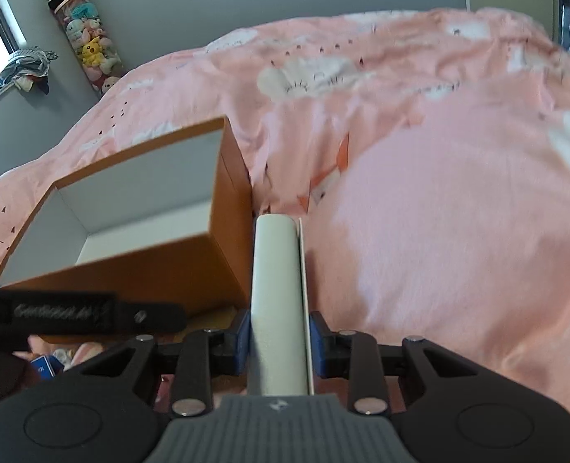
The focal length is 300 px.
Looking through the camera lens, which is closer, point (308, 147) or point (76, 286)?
point (76, 286)

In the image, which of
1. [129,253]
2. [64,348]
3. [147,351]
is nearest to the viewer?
[147,351]

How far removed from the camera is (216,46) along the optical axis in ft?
3.19

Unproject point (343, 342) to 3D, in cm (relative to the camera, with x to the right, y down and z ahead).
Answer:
(1.9, 3.5, 9.5)

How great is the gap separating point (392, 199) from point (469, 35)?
0.82 metres

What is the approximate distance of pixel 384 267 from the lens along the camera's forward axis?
15.7 centimetres

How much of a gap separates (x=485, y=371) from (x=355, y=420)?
39 mm

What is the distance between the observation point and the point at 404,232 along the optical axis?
162 mm

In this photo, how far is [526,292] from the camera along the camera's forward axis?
10.6cm

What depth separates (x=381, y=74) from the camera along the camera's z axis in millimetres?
518

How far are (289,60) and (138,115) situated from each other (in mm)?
327

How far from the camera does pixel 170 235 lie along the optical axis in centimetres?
40.1

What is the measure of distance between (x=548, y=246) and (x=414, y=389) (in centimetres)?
11.0

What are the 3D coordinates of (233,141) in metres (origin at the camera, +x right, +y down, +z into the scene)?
(-0.059, -0.105, 0.352)

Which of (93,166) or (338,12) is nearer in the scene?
(93,166)

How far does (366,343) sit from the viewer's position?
0.284 feet

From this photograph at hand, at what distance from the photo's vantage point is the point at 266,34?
900 mm
